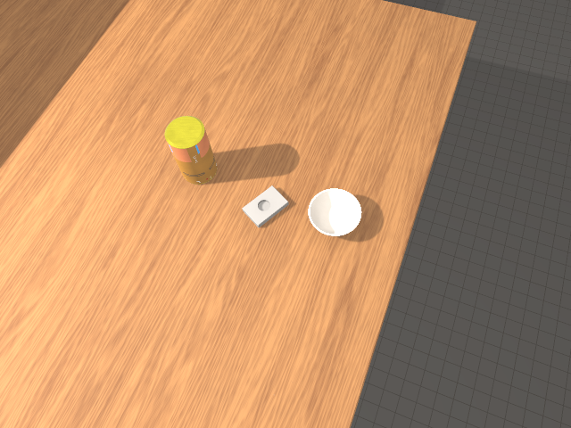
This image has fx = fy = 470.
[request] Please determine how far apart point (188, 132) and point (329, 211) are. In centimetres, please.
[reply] 27 centimetres.
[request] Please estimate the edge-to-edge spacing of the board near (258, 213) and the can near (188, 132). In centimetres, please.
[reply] 9 centimetres.
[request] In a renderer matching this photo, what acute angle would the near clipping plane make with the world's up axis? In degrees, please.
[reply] 63 deg.
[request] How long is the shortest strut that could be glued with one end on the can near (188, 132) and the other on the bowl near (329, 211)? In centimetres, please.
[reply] 19 centimetres.
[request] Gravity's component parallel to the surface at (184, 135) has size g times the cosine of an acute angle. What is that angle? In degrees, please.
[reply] 90 deg.
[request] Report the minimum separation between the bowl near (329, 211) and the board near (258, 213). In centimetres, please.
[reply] 4 centimetres.
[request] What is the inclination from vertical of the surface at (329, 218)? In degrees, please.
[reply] 90 deg.
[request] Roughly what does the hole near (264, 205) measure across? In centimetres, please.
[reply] 2 centimetres.
